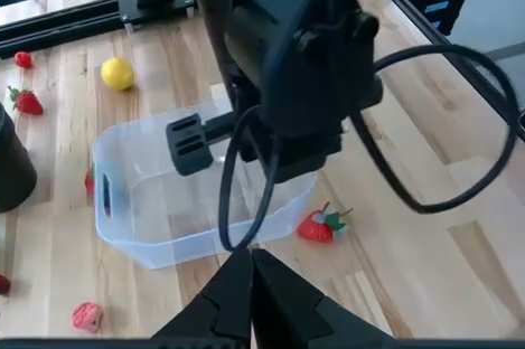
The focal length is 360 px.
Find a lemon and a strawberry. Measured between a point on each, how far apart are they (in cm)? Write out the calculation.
Lemon: at (116, 72), depth ≈ 50.6 cm
Strawberry: at (25, 100), depth ≈ 50.1 cm
Gap in the image plane ≈ 13.3 cm
Depth gap = 50.6 - 50.1 = 0.5 cm
Total distance = sqrt(gap in the image plane^2 + depth gap^2) = sqrt(13.3^2 + 0.5^2) = 13.3 cm
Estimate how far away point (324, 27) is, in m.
0.171
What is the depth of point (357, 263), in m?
0.342
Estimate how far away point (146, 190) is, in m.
0.420
